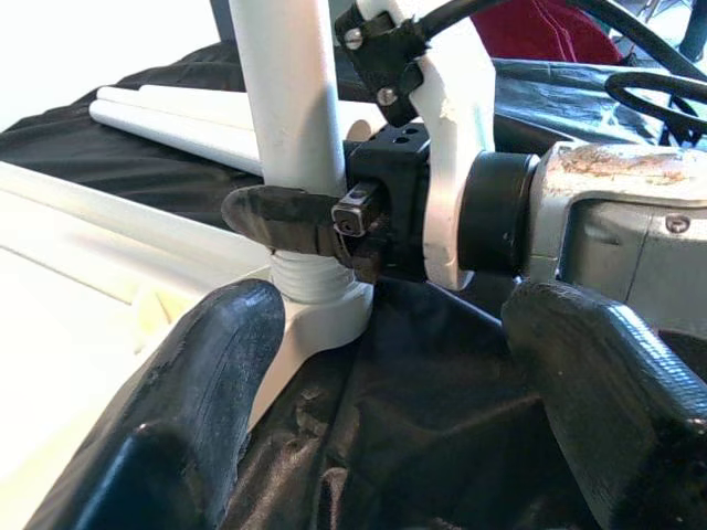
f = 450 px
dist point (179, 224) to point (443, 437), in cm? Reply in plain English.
18.0 cm or so.

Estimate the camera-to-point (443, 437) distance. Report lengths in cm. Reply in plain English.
Close to 16.7 cm.

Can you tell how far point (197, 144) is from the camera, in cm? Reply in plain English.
37.5 cm or so.

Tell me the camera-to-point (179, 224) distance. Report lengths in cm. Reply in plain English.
I'd say 25.2 cm.

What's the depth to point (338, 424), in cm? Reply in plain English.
The depth is 17.6 cm.

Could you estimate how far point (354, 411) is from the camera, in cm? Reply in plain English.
Looks like 18.0 cm.

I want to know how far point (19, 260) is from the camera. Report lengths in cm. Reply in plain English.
27.4 cm from the camera.

